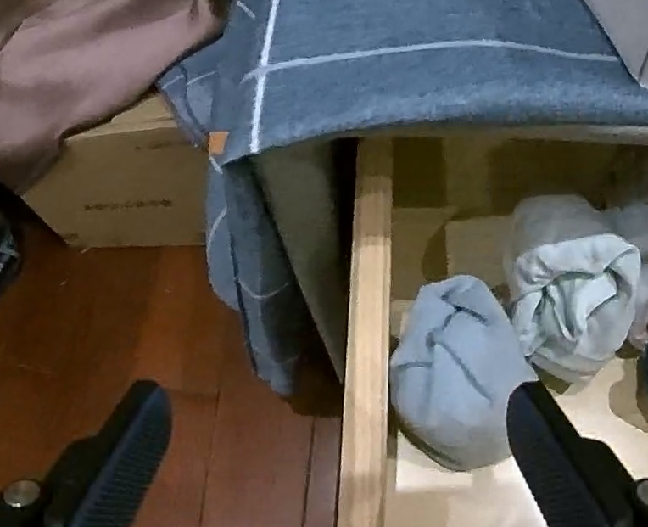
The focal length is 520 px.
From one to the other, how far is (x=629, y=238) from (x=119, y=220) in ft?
1.938

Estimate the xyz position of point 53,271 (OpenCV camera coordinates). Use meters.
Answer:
(-0.414, 0.015, 0.726)

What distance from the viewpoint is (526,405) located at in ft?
0.329

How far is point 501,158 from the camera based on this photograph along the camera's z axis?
308 mm

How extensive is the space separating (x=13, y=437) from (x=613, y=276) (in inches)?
29.29

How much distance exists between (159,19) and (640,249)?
50.1cm

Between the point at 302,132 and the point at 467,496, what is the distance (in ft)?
0.622

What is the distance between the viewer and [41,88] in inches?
19.14

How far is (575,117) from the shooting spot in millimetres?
144

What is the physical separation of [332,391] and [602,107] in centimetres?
49.7

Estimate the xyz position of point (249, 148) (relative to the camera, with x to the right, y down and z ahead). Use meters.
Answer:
(-0.023, -0.035, 0.155)

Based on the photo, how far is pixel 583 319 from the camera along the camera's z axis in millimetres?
208

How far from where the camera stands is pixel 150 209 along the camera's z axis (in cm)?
61.5

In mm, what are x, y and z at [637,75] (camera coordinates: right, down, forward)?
(105, -62, 144)

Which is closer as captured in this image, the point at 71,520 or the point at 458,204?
the point at 71,520

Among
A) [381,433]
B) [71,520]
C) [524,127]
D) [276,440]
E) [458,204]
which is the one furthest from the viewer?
[276,440]

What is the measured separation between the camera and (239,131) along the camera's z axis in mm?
159

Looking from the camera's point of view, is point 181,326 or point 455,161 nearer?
point 455,161

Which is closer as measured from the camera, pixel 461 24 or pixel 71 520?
pixel 71 520

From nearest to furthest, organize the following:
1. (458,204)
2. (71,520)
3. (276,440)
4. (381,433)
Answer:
1. (71,520)
2. (381,433)
3. (458,204)
4. (276,440)

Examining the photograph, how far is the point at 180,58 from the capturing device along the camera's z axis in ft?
1.604

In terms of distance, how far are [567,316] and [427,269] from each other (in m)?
0.089

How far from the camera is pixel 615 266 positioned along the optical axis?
202mm
